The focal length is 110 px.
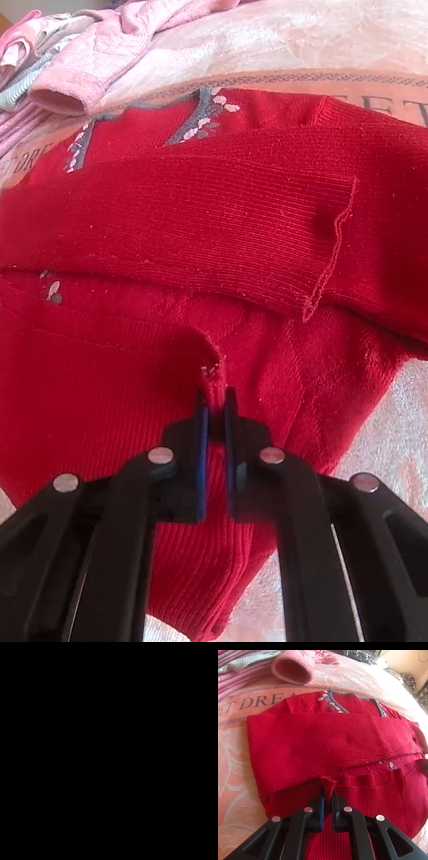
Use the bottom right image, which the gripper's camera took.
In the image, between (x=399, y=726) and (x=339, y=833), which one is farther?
(x=399, y=726)

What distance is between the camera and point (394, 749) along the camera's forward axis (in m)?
0.175

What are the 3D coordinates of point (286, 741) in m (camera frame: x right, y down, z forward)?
(-0.054, -0.020, 0.148)

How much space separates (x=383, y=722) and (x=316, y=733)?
166 mm

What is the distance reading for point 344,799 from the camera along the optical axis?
3.49 inches

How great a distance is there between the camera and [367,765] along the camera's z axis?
0.161 m

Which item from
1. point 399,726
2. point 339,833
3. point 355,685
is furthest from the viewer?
point 355,685

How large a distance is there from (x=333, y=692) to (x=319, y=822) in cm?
27.1

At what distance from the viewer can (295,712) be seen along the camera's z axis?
0.180 m

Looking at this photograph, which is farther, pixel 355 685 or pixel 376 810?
pixel 355 685

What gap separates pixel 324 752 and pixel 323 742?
0.016 metres

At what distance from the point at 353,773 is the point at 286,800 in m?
0.102

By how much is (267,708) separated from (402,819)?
1.125 feet

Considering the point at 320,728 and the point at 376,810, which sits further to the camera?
the point at 320,728

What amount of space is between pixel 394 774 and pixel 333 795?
14.0 cm

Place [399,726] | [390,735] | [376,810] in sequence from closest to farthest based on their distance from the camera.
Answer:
[376,810], [390,735], [399,726]

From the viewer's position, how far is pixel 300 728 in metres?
0.162

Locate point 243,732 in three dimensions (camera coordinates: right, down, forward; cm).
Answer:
(-14.7, -4.4, 14.8)

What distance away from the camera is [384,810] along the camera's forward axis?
129 millimetres

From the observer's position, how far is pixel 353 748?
16.0cm

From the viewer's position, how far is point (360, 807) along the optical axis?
12.6 centimetres

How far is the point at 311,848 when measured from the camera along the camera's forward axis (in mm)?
88

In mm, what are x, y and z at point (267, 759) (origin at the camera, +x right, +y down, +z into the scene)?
(-74, 4, 127)
